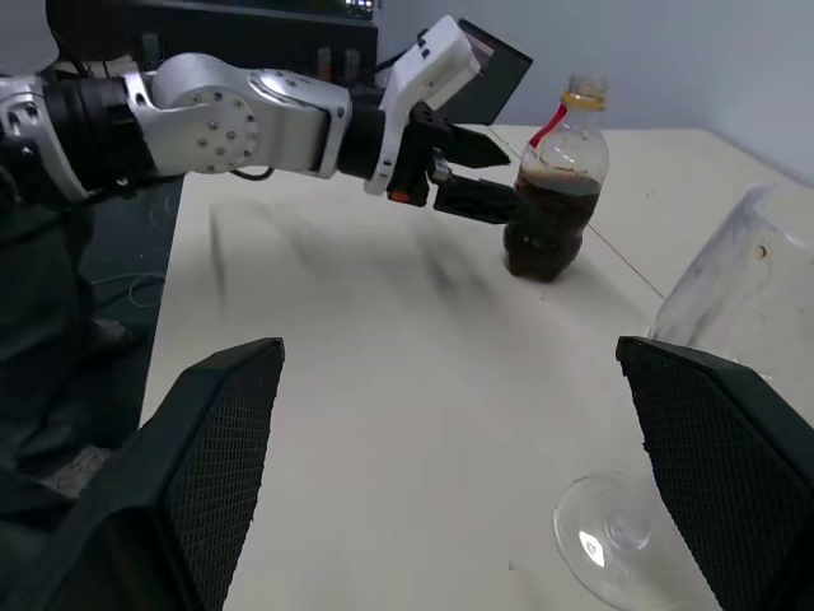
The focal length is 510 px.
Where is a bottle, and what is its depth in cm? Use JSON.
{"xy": [564, 166], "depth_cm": 35.2}
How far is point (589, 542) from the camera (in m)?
0.245
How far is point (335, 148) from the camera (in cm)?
32.3
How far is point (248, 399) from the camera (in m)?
0.083
